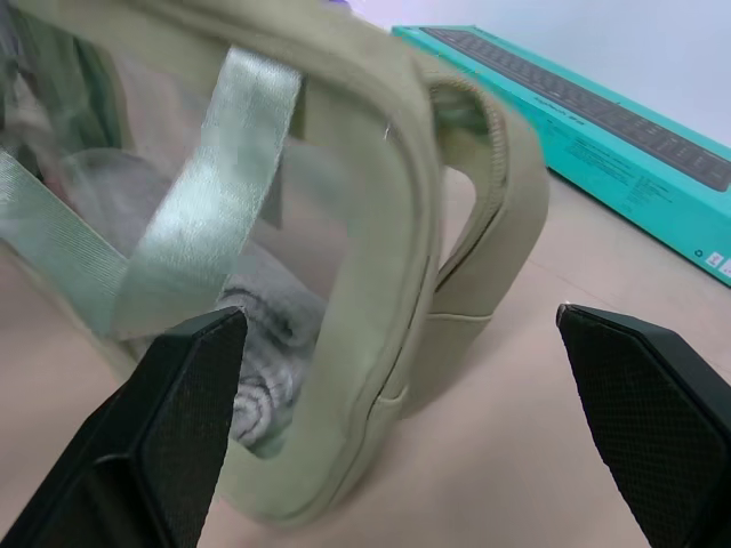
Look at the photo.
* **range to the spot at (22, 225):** 16.5 centimetres
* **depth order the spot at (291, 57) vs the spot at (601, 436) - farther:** the spot at (291, 57)
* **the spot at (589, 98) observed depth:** 49.6 centimetres
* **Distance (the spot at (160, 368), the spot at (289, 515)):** 12.0 centimetres
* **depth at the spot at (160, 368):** 6.8 centimetres
